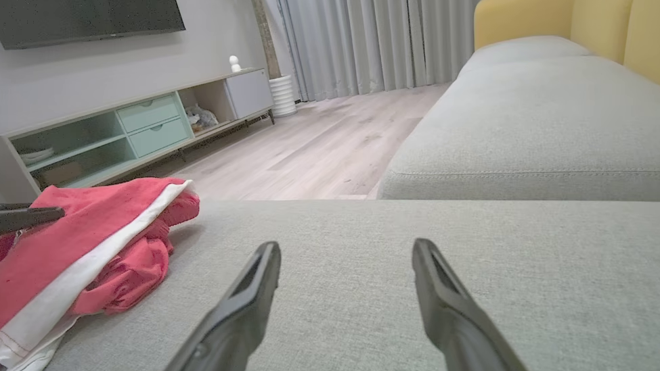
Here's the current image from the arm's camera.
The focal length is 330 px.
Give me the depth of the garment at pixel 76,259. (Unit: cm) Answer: 28.8 centimetres
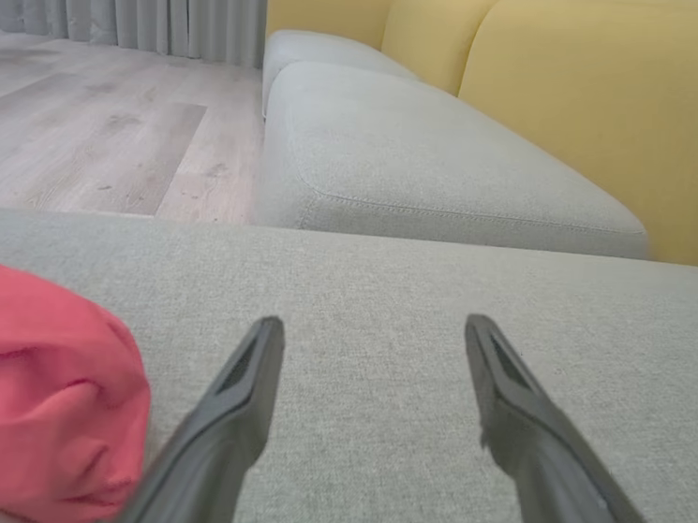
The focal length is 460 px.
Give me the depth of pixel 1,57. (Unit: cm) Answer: 232.1 centimetres
